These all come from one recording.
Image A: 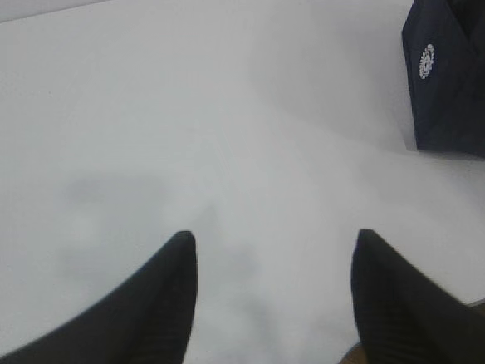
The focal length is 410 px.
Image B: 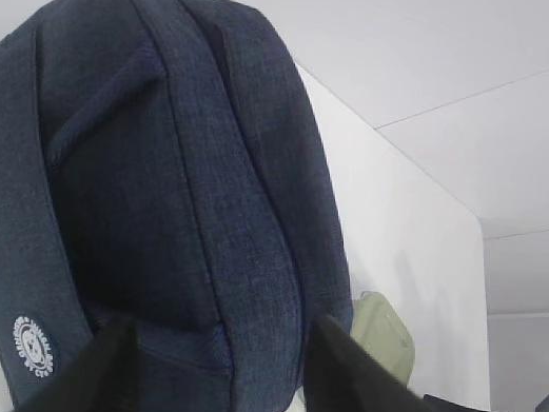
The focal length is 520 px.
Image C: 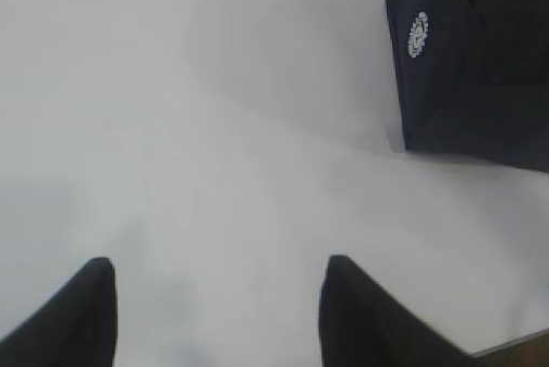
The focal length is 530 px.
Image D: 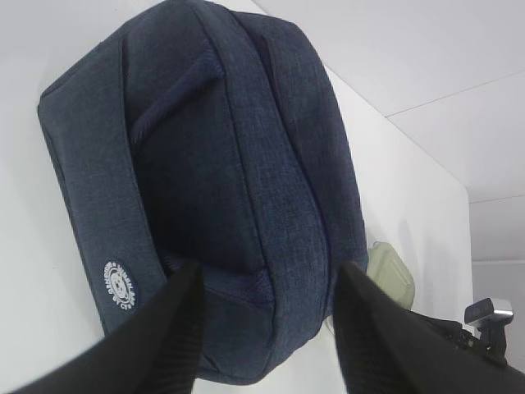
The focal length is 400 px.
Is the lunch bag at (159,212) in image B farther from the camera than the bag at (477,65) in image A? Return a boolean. false
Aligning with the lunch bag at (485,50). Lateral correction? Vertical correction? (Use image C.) 6.9 in to the right; 0.4 in up
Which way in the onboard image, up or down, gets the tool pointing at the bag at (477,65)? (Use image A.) up
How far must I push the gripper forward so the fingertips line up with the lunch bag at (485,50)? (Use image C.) 9.7 in
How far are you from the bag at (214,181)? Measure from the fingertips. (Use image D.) 3.7 in
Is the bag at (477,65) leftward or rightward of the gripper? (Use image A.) right
